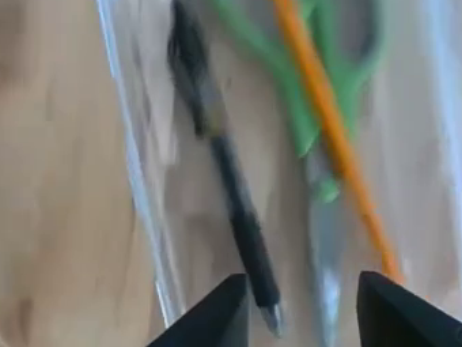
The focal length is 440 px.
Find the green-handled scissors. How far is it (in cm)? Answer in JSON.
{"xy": [349, 68], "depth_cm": 19.1}
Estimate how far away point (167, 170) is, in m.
0.179
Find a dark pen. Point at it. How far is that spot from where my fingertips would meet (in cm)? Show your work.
Where the fingertips would meet: at (301, 293), depth ≈ 10.9 cm
Dark pen: at (186, 48), depth ≈ 17.4 cm
Ahead = object depth - fingertip depth = 17.4 - 10.9 = 6.5 cm
Right of the fingertips ≈ -3.9 cm
Down from the fingertips ≈ -8.5 cm
Total distance = sqrt(ahead^2 + right^2 + down^2) = sqrt(6.5^2 + (-3.9)^2 + (-8.5)^2) = 11.4 cm
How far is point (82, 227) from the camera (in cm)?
17.1
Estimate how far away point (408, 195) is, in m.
0.210
